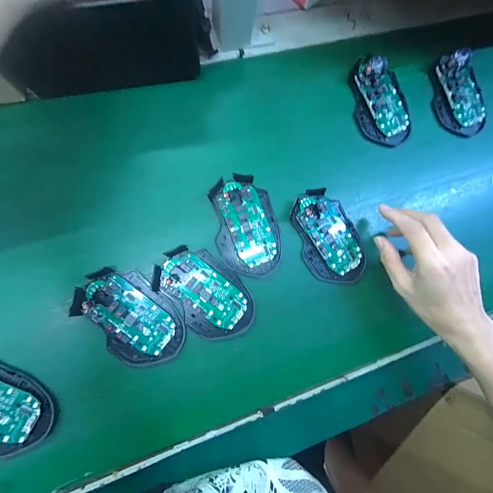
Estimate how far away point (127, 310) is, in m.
0.247
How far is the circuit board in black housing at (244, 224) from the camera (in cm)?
28.3
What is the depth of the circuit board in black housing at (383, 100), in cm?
30.4
